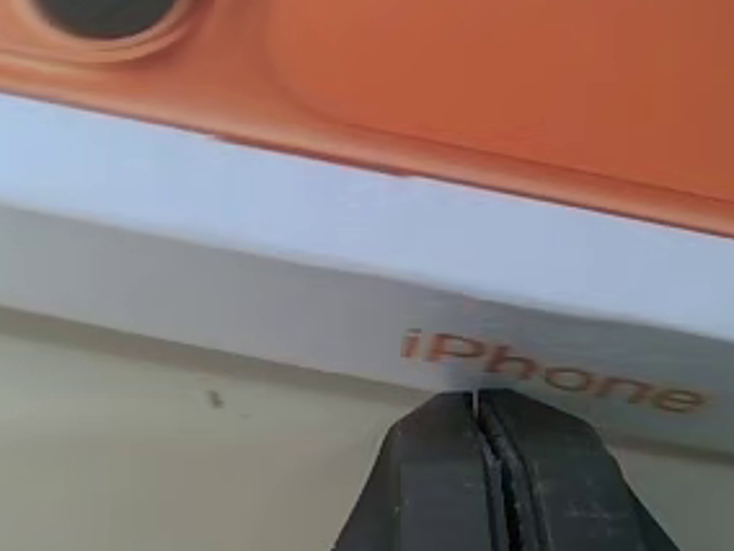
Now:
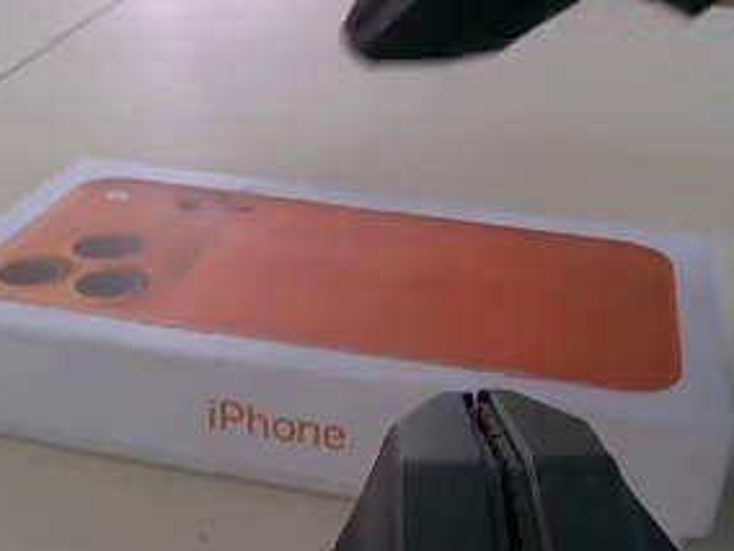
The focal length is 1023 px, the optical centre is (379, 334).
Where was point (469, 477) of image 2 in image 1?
on the gripper
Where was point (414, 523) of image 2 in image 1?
on the gripper
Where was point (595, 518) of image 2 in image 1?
on the gripper
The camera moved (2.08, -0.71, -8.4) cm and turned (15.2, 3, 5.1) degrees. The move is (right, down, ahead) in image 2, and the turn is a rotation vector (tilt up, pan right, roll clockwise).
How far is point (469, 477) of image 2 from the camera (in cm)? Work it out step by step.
Match in image 1: it moves with the camera, so can't triangulate
Depth ≈ 7.5 cm
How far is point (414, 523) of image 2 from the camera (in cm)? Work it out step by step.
Match in image 1: it moves with the camera, so can't triangulate
Depth ≈ 6.9 cm
